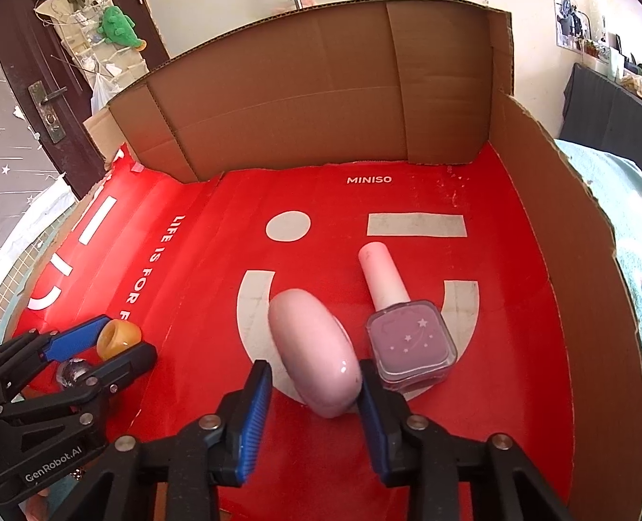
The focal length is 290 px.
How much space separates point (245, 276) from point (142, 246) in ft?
0.444

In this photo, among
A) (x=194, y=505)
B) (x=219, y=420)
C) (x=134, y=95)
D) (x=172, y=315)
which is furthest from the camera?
(x=134, y=95)

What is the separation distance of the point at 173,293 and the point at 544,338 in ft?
0.719

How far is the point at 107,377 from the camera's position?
0.358ft

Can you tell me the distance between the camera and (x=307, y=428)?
0.371 feet

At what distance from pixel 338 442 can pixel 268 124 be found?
0.766 ft

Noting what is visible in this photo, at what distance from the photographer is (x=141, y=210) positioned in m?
0.251

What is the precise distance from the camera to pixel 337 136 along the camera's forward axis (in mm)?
224

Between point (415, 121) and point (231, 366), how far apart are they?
209 millimetres

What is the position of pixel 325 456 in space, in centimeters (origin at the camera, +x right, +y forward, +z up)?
(0.3, 10.3, -8.2)

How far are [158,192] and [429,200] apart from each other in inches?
10.22

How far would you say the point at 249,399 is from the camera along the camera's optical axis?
0.280ft

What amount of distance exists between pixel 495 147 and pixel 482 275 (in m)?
0.108

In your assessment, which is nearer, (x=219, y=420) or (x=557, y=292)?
(x=219, y=420)

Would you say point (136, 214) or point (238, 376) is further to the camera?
point (136, 214)

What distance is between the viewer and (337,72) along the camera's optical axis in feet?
0.592

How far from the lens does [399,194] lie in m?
0.204

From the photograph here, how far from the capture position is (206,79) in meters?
0.196

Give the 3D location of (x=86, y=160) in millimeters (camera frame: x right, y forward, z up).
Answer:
(-817, 739, 388)

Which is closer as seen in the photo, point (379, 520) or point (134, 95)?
point (379, 520)

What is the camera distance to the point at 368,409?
8.4 centimetres

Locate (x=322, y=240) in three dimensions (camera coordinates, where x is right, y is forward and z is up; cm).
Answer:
(0.1, 19.0, 1.3)

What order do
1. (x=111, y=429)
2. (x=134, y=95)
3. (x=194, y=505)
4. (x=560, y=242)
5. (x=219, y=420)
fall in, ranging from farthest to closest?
(x=134, y=95), (x=111, y=429), (x=560, y=242), (x=219, y=420), (x=194, y=505)
